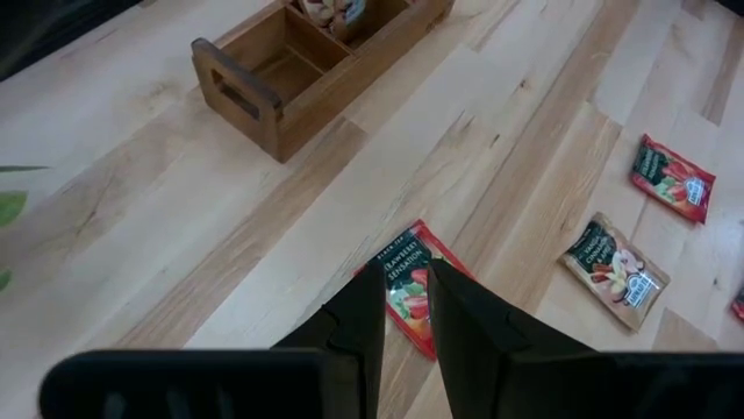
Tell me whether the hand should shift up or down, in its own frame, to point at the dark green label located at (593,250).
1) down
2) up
1
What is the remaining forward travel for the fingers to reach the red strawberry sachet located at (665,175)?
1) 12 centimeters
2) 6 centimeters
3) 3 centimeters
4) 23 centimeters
4
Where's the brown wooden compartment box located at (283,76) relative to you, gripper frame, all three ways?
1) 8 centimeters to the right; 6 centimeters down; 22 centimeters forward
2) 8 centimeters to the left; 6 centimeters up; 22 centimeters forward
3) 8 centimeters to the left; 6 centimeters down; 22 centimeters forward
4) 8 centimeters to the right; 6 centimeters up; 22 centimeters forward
2
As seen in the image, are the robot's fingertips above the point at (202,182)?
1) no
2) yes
1
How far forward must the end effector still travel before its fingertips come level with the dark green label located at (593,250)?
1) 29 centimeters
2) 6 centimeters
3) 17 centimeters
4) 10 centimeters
3
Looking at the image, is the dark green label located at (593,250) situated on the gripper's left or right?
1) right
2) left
1
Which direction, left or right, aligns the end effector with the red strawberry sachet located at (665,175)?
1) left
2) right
2
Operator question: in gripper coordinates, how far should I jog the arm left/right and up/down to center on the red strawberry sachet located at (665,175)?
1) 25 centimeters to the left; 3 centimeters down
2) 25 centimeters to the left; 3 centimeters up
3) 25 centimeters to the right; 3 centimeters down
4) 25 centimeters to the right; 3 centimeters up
3
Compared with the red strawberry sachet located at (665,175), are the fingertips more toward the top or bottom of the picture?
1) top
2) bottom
2
